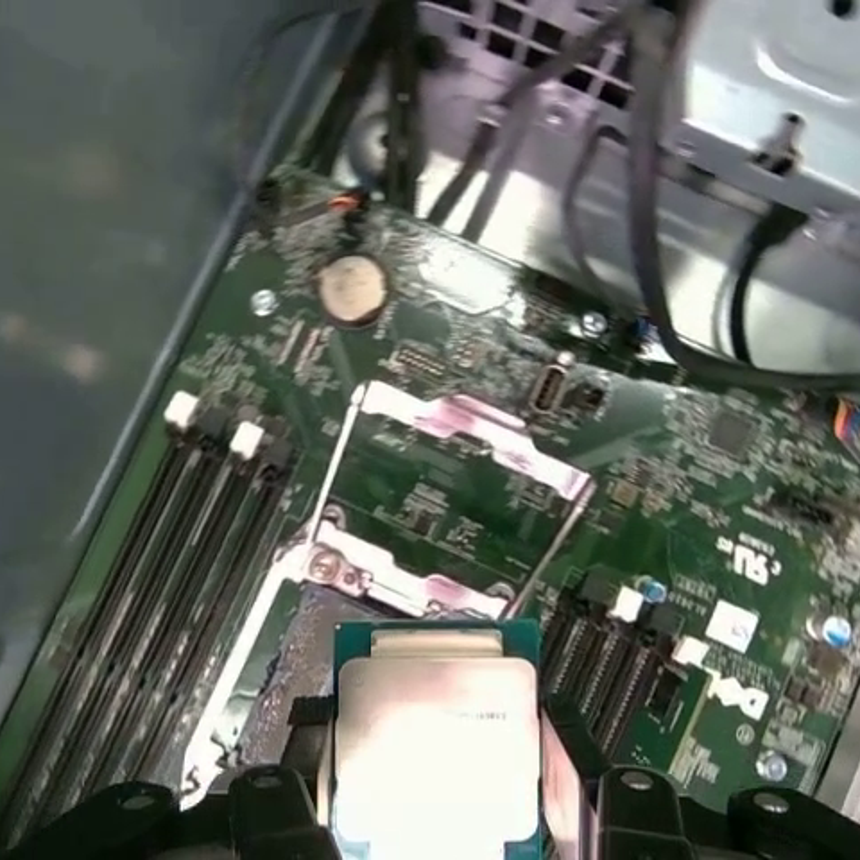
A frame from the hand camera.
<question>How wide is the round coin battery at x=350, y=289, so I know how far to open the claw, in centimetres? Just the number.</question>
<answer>2.2</answer>
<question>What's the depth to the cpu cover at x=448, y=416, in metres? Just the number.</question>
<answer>0.213</answer>
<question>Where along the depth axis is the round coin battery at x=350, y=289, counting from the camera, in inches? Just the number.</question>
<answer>8.4</answer>
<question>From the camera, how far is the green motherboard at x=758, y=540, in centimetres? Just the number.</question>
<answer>21.3</answer>
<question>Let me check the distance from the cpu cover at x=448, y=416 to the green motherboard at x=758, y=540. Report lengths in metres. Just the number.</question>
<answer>0.100</answer>
